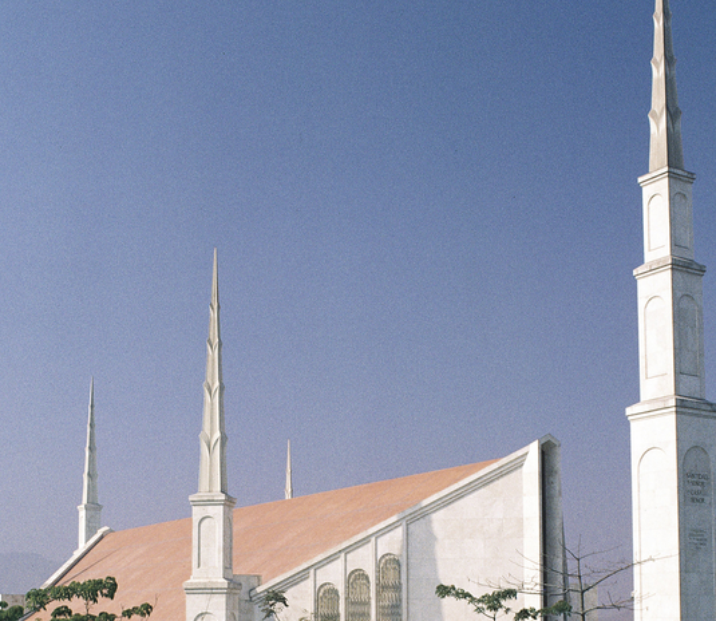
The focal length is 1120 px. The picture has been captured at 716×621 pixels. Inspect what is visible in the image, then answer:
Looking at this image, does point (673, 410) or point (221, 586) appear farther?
point (221, 586)

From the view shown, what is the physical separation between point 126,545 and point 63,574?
17.5 feet

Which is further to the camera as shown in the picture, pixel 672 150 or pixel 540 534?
pixel 540 534

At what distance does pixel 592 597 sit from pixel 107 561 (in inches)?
1437

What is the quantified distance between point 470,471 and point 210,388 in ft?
35.9

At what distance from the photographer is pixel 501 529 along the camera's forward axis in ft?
141

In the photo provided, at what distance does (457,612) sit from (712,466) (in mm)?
13462

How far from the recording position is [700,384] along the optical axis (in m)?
33.9

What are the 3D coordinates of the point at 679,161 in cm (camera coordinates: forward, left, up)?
(3516, -1013, 470)

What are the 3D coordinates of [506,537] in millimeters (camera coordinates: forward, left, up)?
(42753, -5712, -8729)

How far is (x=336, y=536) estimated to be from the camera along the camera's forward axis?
46866 mm

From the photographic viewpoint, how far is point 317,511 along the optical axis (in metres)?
54.0

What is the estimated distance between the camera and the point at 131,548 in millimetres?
68518

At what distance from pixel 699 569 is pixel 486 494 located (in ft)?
39.2

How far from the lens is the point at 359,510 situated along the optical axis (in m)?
49.5

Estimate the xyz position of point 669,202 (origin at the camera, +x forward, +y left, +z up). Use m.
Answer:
(34.43, -9.63, 3.32)

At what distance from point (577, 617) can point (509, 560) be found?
331 centimetres

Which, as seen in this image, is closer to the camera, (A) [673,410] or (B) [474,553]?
(A) [673,410]

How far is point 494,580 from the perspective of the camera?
42.3 metres

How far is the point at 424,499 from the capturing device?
4380 cm

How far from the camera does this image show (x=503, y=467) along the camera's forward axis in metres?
43.3
